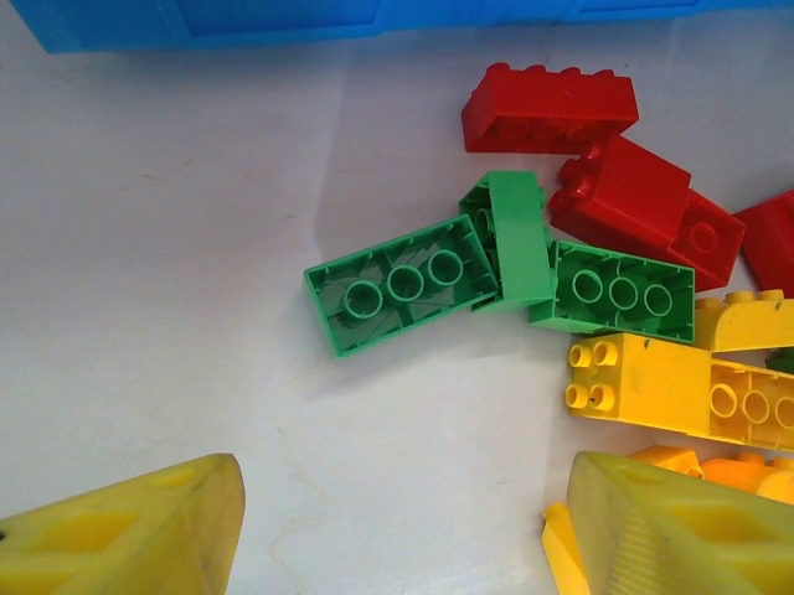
### If a tracker's offset is estimated x minus true x (rightward positive), and it put the estimate on the red brick seen at 552,108 when the truth was the upside-down green brick seen at 403,285, is the offset negative or positive?
positive

### Which piece, right or left, would the red brick seen at 552,108 land in if the picture were sliced top to bottom at a point between the upside-down green brick seen at 403,285 and the red brick seen at 552,108?
right

### With a gradient filter shading the upper part of the frame, which of the upside-down green brick seen at 403,285 or the red brick seen at 552,108 receives heavier shading?
the red brick

